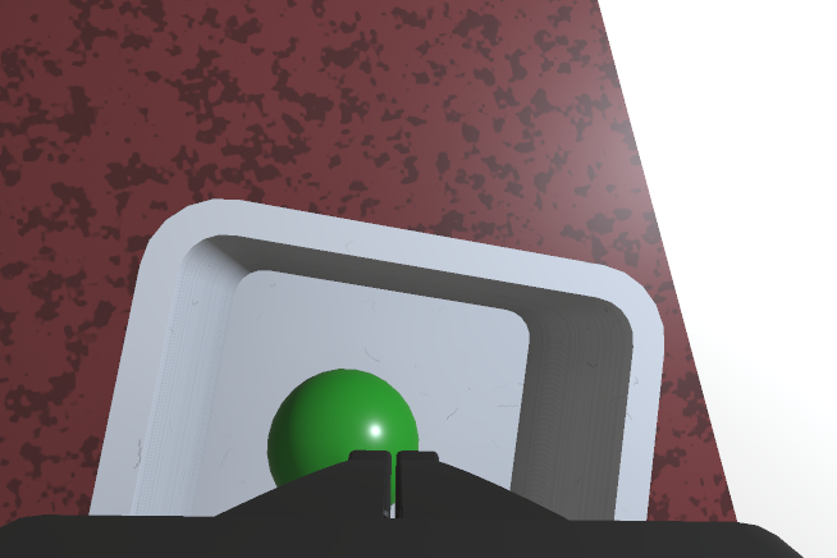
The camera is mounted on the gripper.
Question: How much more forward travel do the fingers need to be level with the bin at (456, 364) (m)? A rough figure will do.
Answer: 0.05 m

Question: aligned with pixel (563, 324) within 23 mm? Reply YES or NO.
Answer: NO

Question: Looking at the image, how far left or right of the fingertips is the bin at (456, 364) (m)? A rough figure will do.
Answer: Right 0.02 m

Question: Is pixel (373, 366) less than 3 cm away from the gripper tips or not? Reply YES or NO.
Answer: NO

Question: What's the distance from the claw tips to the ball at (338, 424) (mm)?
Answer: 18 mm

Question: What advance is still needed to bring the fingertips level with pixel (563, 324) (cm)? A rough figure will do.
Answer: 3 cm

